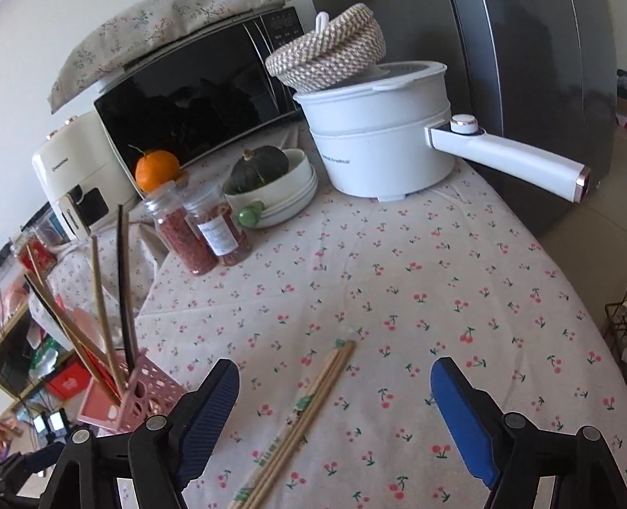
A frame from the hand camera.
Between the spot at pixel [347, 227] and the spot at pixel [485, 332], the lens is nearest to the spot at pixel [485, 332].
The camera is separated from the spot at pixel [293, 185] by 43.3 cm.
Of the two, the spot at pixel [320, 440] and the spot at pixel [318, 68], the one nearest the camera is the spot at pixel [320, 440].
The depth gap between the spot at pixel [415, 424] and the farther spot at pixel [350, 262] is 16.6 cm.
The distance from the spot at pixel [415, 424] to the spot at pixel [485, 332] is 10.3 cm.
As the crow flies, the spot at pixel [318, 68] to the spot at pixel [350, 262] is 24.9 cm.
